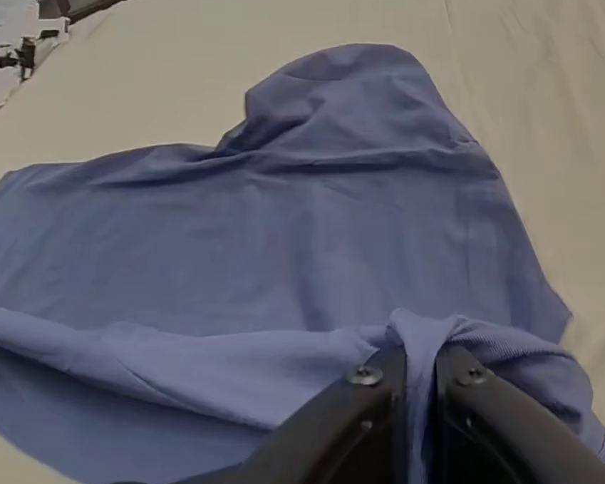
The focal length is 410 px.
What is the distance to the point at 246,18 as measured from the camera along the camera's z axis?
0.575 meters

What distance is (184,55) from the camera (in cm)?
55.5

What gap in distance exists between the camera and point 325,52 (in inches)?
14.46

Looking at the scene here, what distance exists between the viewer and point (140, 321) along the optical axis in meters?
0.308

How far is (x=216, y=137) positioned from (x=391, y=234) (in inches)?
8.76

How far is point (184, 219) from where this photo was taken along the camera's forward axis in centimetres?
35.1

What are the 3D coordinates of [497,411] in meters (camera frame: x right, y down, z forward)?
(0.036, 0.036, 0.071)

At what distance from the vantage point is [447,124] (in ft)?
0.987

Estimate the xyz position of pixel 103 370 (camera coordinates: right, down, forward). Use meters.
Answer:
(-0.138, 0.087, 0.254)

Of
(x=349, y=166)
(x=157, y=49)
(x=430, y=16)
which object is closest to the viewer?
(x=349, y=166)

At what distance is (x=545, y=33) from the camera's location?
34.6 centimetres

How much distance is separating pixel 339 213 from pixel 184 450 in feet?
0.639

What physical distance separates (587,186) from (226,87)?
39.9 cm

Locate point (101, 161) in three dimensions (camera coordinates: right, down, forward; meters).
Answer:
(-0.237, -0.081, 0.439)

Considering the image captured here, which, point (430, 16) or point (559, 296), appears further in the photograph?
point (430, 16)

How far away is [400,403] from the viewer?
85mm

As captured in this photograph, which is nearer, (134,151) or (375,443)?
(375,443)

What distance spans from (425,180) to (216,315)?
0.181 m

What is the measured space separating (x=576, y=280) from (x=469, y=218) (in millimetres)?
85

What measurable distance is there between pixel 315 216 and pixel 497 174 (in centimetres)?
14.0

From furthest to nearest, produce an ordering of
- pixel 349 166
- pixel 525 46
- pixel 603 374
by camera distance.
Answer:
pixel 525 46 > pixel 349 166 > pixel 603 374

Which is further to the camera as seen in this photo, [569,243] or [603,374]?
[569,243]

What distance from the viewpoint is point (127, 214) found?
15.04 inches
